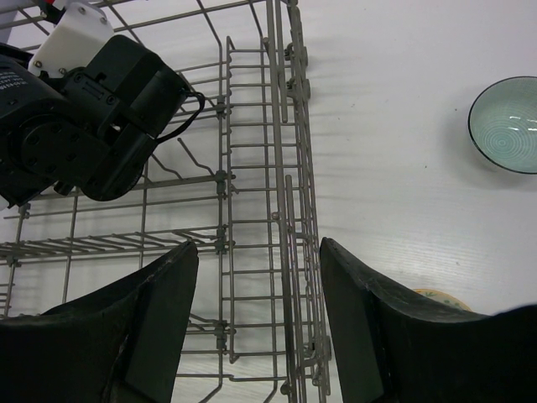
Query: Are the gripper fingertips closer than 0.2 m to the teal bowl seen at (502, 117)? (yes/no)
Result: No
